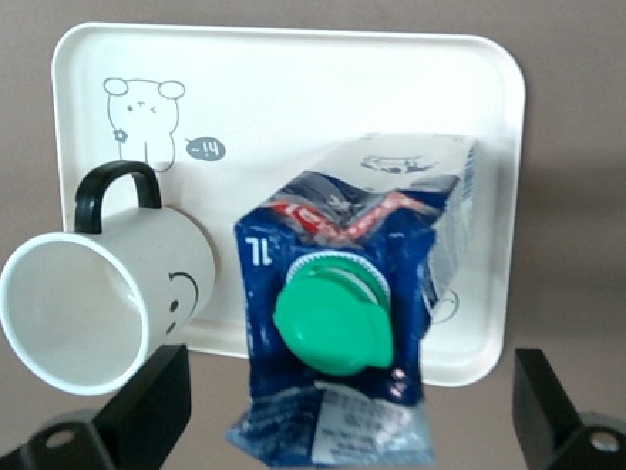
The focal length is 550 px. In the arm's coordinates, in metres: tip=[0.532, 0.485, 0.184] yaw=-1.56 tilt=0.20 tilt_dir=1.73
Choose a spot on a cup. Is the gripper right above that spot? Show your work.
Cup: at (98, 295)
Where the gripper would land: (357, 362)
Error right in the picture ~ -0.211 m
Error up in the picture ~ -0.052 m (measured in the arm's xy plane; from this camera angle, the point appears above the landing spot)
Picture right, in the arm's axes = (cos(yaw), sin(yaw)) = (cos(-1.56), sin(-1.56)) = (0.011, -1.000)
Picture up, in the arm's axes = (-sin(yaw), cos(yaw)) = (1.000, 0.011)
Move = error right * picture right + error up * picture up = -0.211 * (0.011, -1.000) + (-0.052) * (1.000, 0.011) = (-0.054, 0.210) m
Goal = tip + move = (0.532, 0.485) + (-0.054, 0.210) = (0.478, 0.695) m
Length of the move = sqrt((-0.054)**2 + 0.210**2) = 0.217 m
Lined up (within 0.02 m)? 0.217 >= 0.02, so no
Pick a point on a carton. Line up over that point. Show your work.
Carton: at (354, 304)
Where the gripper would land: (357, 362)
Error right in the picture ~ 0.003 m
Error up in the picture ~ 0.023 m
Picture right, in the arm's axes = (cos(yaw), sin(yaw)) = (cos(-1.56), sin(-1.56)) = (0.011, -1.000)
Picture up, in the arm's axes = (-sin(yaw), cos(yaw)) = (1.000, 0.011)
Move = error right * picture right + error up * picture up = 0.003 * (0.011, -1.000) + 0.023 * (1.000, 0.011) = (0.023, -0.003) m
Goal = tip + move = (0.532, 0.485) + (0.023, -0.003) = (0.555, 0.482) m
Length of the move = sqrt(0.023**2 + (-0.003)**2) = 0.023 m
Lined up before the move (within 0.02 m)? 0.023 >= 0.02, so no
